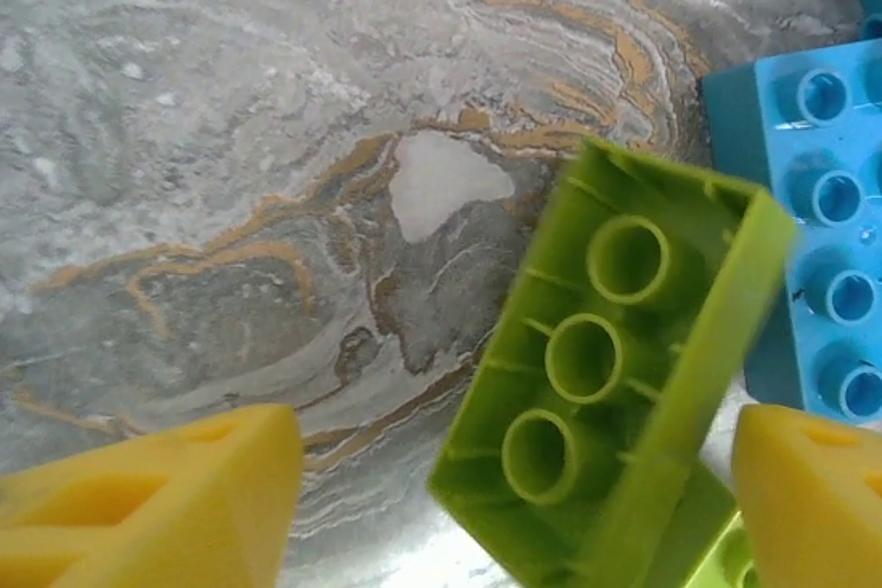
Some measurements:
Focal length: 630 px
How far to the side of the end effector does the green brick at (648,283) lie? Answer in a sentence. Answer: With respect to the gripper tips, the lateral displacement of the green brick at (648,283) is 20 mm right.
